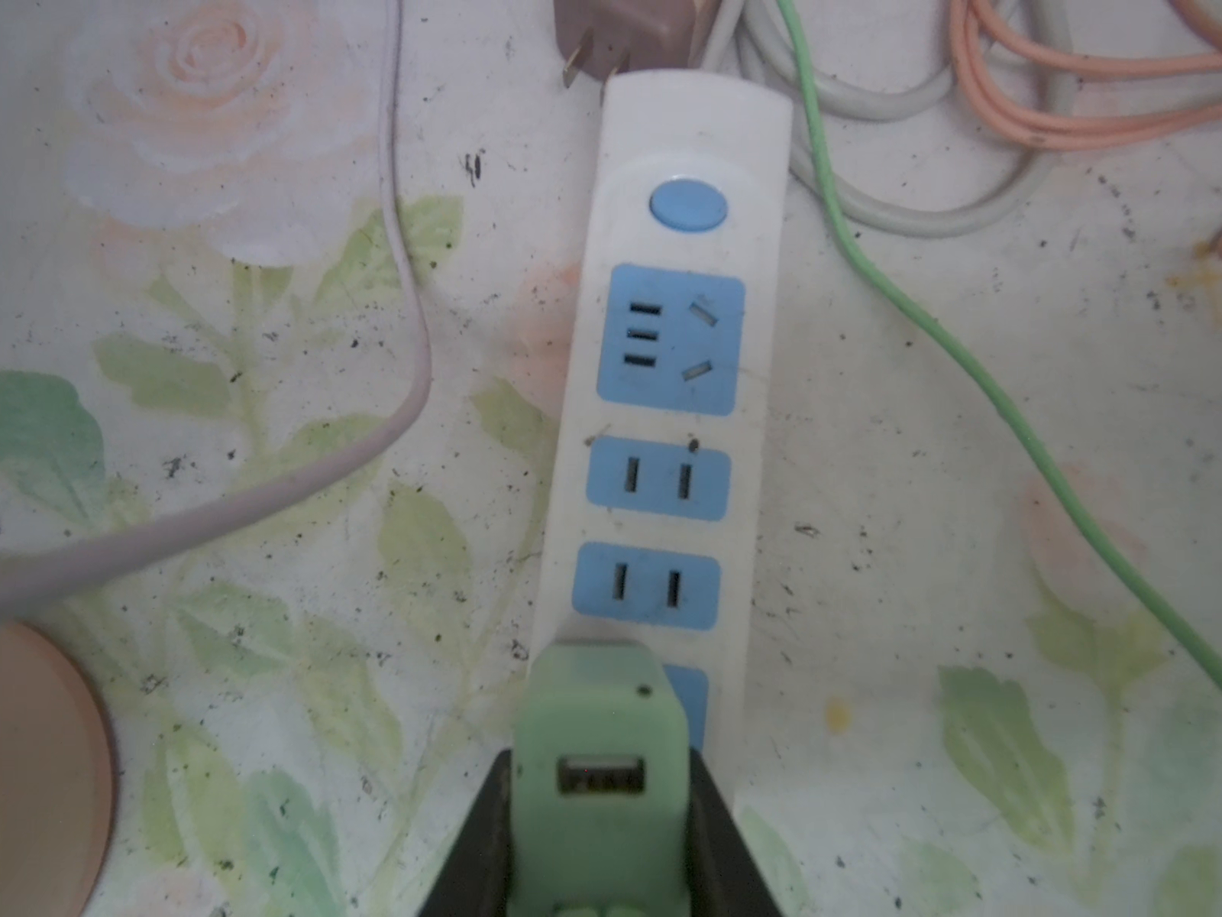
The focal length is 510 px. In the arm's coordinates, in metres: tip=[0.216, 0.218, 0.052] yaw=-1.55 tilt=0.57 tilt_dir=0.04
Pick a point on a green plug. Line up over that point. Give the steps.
Green plug: pixel (602, 763)
Going straight down, the gripper lands at: (593, 779)
Offset right in the picture ≈ 0.001 m
Offset up in the picture ≈ 0.010 m
Picture right, in the arm's axes = (cos(yaw), sin(yaw)) = (cos(-1.55), sin(-1.55)) = (0.021, -1.000)
Picture up, in the arm's axes = (-sin(yaw), cos(yaw)) = (1.000, 0.021)
Move = offset right · picture right + offset up · picture up = 0.001 · (0.021, -1.000) + 0.010 · (1.000, 0.021) = (0.010, -0.001) m
Target = tip + move = (0.216, 0.218) + (0.010, -0.001) = (0.226, 0.217) m
Distance to move = √(0.010² + (-0.001)²) = 0.010 m
Lined up before moving (within 0.02 m)? 0.010 < 0.02, so yes
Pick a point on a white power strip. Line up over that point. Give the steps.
White power strip: pixel (673, 398)
Going straight down, the gripper lands at: (593, 779)
Offset right in the picture ≈ 0.020 m
Offset up in the picture ≈ 0.073 m
Picture right, in the arm's axes = (cos(yaw), sin(yaw)) = (cos(-1.55), sin(-1.55)) = (0.021, -1.000)
Picture up, in the arm's axes = (-sin(yaw), cos(yaw)) = (1.000, 0.021)
Move = offset right · picture right + offset up · picture up = 0.020 · (0.021, -1.000) + 0.073 · (1.000, 0.021) = (0.073, -0.018) m
Target = tip + move = (0.216, 0.218) + (0.073, -0.018) = (0.289, 0.200) m
Distance to move = √(0.073² + (-0.018)²) = 0.075 m
Lined up before moving (within 0.02 m)? 0.075 ≥ 0.02, so no
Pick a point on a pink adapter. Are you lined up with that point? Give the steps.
Pink adapter: pixel (625, 31)
Going straight down, the gripper lands at: (593, 779)
Offset right in the picture ≈ 0.010 m
Offset up in the picture ≈ 0.179 m
Picture right, in the arm's axes = (cos(yaw), sin(yaw)) = (cos(-1.55), sin(-1.55)) = (0.021, -1.000)
Picture up, in the arm's axes = (-sin(yaw), cos(yaw)) = (1.000, 0.021)
Move = offset right · picture right + offset up · picture up = 0.010 · (0.021, -1.000) + 0.179 · (1.000, 0.021) = (0.179, -0.006) m
Target = tip + move = (0.216, 0.218) + (0.179, -0.006) = (0.395, 0.212) m
Distance to move = √(0.179² + (-0.006)²) = 0.179 m
Lined up (within 0.02 m)? 0.179 ≥ 0.02, so no
